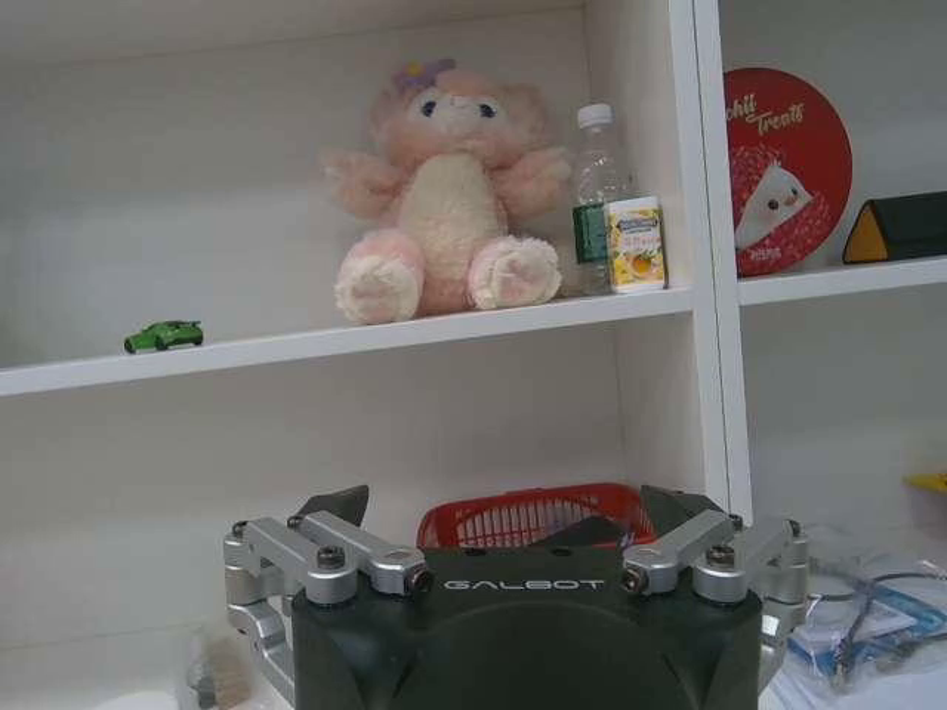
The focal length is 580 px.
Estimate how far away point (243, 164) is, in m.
0.66
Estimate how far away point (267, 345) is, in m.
0.45
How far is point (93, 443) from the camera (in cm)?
68.8
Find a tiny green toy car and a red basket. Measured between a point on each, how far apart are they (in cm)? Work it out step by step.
Tiny green toy car: at (163, 336), depth ≈ 49.5 cm
Red basket: at (531, 519), depth ≈ 70.9 cm
Difference in the image plane ≈ 39.8 cm
Depth difference = 70.9 - 49.5 = 21.4 cm
Straight-line distance = √(difference in the image plane² + depth difference²) = √(39.8² + 21.4²) = 45.2 cm
